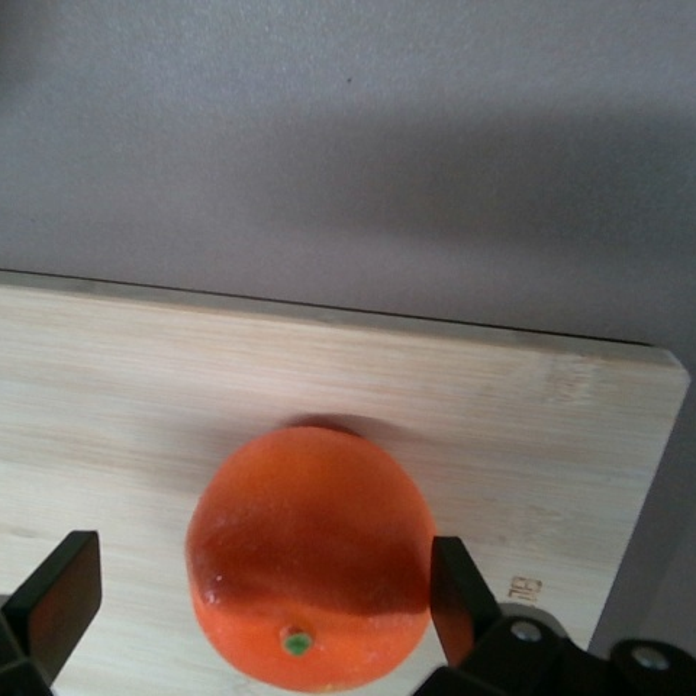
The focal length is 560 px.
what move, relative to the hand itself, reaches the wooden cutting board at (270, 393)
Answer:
0.0 cm to the right; 4.8 cm up; 2.3 cm forward.
